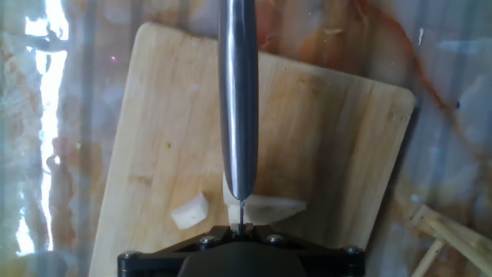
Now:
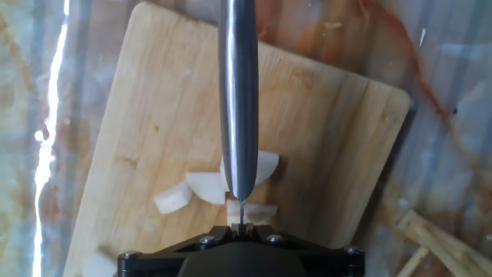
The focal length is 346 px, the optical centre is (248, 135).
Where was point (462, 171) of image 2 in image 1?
[469, 162]
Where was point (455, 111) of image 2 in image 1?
[458, 105]
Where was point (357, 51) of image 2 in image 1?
[358, 54]
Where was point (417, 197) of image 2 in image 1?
[428, 191]
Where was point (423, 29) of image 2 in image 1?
[421, 29]
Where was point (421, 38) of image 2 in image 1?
[420, 37]
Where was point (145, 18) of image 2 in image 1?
[150, 39]
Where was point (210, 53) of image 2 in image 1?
[216, 67]
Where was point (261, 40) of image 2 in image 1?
[265, 51]
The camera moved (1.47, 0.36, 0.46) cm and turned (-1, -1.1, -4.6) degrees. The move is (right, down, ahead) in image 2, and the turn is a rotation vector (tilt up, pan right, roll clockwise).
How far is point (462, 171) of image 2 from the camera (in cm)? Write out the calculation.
Match in image 1: (469, 162)
Lens distortion: small
Corrected for the turn = (469, 162) rotated by (1, 1.1, 4.6) degrees = (475, 174)
Parallax in x = 475 - 462 = 13 px
Pixels from centre = 475 - 248 = 227 px
Depth = (focal length · move right - pixels from centre · move ahead) / parallax = (346 · 1.47 - 227 · 0.46) / 13 = (508.62 - 104.42) / 13 = 404.2 / 13 = 31.1 cm
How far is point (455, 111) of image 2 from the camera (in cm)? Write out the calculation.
Match in image 1: (458, 105)
Lens distortion: small
Corrected for the turn = (458, 105) rotated by (1, 1.1, 4.6) degrees = (469, 116)
Parallax in x = 469 - 455 = 14 px
Pixels from centre = 469 - 248 = 221 px
Depth = (focal length · move right - pixels from centre · move ahead) / parallax = (346 · 1.47 - 221 · 0.46) / 14 = (508.62 - 101.66) / 14 = 406.96 / 14 = 29.1 cm
